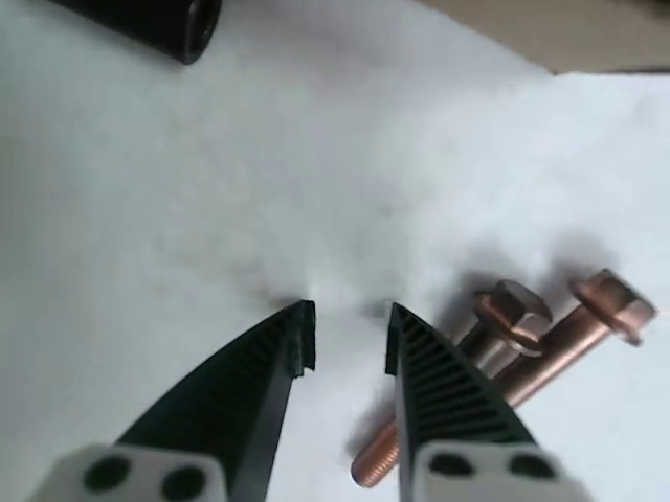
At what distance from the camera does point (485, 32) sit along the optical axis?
0.381 feet

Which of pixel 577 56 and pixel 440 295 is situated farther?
pixel 440 295

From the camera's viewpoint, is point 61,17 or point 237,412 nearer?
point 237,412

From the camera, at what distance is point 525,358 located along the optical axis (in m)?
0.141

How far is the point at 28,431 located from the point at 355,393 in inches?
4.60

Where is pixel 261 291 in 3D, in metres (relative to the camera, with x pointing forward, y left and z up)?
(0.145, 0.026, -0.012)

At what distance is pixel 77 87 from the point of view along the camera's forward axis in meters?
0.124

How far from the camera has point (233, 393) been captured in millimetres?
95

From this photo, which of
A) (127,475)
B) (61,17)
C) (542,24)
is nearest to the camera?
(127,475)

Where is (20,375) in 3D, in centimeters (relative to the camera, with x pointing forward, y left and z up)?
(15.8, 10.8, -4.2)

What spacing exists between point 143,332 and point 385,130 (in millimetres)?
98

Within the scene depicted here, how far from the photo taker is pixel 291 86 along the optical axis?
0.404 ft

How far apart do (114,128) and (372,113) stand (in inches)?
2.73

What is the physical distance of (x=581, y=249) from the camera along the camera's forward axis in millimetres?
137

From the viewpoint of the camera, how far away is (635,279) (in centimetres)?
14.0

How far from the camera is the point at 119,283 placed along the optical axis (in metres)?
0.145

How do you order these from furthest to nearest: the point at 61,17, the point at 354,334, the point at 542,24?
the point at 354,334, the point at 61,17, the point at 542,24

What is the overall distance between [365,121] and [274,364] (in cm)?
6.7

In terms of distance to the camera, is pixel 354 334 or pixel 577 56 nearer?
pixel 577 56

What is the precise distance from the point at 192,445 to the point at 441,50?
0.105 metres

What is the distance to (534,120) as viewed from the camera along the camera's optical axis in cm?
12.5

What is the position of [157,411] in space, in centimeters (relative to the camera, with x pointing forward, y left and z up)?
(8.9, 3.5, -3.0)

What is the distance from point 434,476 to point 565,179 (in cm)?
9.2
